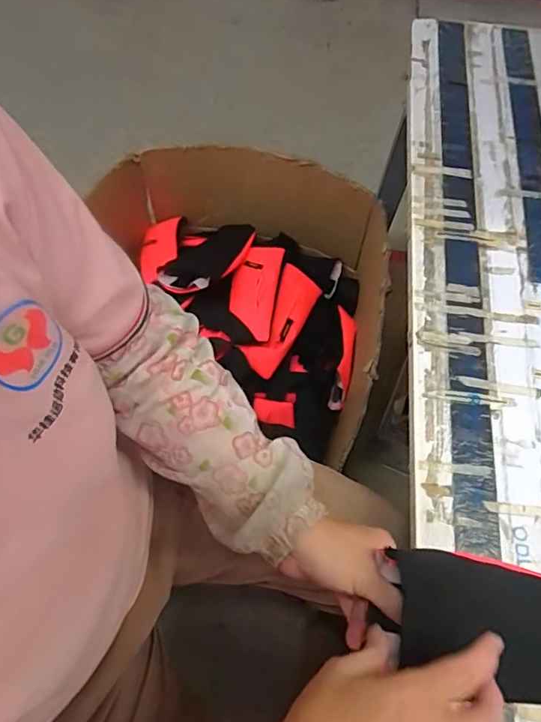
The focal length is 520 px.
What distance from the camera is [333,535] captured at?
0.416 meters

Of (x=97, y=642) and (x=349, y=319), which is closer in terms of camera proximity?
(x=97, y=642)

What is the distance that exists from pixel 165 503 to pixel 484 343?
0.360 m

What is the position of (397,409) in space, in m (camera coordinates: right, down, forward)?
(0.201, 0.077, 0.821)

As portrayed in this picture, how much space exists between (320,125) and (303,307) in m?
1.238

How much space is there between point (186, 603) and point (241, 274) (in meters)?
0.722

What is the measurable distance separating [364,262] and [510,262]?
0.498 metres

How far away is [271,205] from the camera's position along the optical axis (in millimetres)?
1023

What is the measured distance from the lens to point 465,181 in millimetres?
623

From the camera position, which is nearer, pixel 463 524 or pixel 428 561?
pixel 428 561

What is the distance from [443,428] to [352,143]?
1620mm

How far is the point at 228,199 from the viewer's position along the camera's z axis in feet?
3.428

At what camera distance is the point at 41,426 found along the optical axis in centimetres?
27.5

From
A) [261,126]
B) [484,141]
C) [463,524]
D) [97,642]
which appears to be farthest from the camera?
[261,126]

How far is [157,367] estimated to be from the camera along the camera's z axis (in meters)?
0.402

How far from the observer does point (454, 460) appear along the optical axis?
481 millimetres

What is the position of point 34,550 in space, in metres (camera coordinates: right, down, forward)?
(-0.129, 0.104, 0.283)

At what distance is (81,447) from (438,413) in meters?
0.335

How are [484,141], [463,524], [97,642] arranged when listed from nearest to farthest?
[97,642], [463,524], [484,141]

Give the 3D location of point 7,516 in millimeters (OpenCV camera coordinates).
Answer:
(-134, 80, 264)

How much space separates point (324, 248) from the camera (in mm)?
1091

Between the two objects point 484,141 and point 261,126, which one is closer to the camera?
point 484,141

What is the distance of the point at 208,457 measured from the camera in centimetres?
40.9
